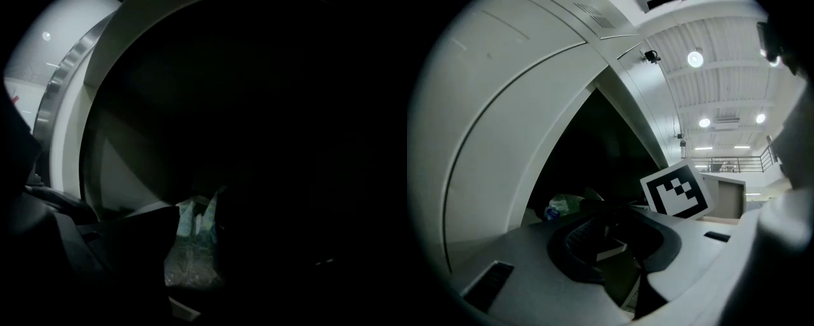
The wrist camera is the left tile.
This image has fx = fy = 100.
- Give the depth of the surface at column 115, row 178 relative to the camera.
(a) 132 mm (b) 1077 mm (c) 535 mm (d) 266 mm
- a
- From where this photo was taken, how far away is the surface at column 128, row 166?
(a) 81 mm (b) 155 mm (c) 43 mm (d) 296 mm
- b
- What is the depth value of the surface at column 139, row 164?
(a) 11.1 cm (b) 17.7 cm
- b
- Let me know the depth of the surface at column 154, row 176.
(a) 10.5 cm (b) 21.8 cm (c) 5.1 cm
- b
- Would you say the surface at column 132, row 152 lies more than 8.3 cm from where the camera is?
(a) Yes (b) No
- a
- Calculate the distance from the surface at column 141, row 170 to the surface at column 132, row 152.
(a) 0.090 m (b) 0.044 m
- b
